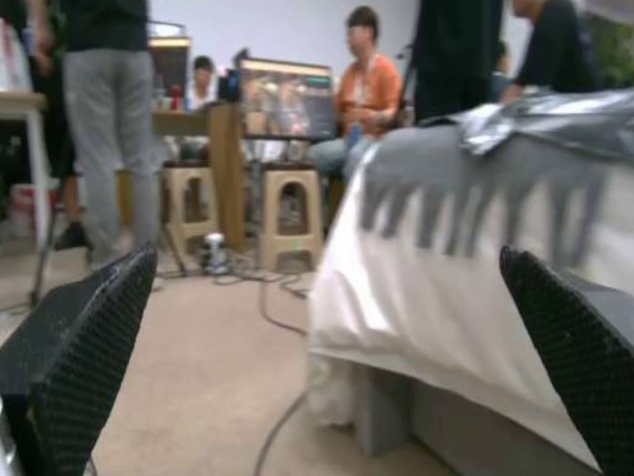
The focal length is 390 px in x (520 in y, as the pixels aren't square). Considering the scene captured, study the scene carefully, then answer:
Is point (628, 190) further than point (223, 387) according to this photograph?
No

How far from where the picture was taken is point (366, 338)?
694 mm

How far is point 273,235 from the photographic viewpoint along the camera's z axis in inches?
77.90

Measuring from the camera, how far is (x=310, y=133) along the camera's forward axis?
2.10 meters

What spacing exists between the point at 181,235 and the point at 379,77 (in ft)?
4.38

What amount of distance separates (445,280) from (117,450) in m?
0.75

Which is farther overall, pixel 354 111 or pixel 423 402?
pixel 354 111

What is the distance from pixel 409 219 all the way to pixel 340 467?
0.41 meters

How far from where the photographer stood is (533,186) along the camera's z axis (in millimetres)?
473

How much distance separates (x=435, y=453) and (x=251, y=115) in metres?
1.50

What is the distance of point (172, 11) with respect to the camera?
3.61 metres

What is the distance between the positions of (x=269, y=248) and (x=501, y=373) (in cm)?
153.2

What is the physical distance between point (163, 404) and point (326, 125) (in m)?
1.45

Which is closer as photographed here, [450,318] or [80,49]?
[450,318]

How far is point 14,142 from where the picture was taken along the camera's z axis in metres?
2.20

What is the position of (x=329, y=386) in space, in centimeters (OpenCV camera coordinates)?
(2.6, 23.8, 84.2)

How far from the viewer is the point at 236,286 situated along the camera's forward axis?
1.81m

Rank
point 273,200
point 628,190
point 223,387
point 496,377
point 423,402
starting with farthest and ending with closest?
point 273,200 → point 223,387 → point 423,402 → point 496,377 → point 628,190

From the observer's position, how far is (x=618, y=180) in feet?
1.30

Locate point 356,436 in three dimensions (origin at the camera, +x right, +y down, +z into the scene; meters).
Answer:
(0.085, 0.322, 0.855)

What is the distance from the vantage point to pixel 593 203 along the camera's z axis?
1.368 ft

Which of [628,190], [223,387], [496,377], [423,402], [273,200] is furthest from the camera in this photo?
[273,200]

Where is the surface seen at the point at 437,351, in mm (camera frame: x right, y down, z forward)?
(187, 133, 625)
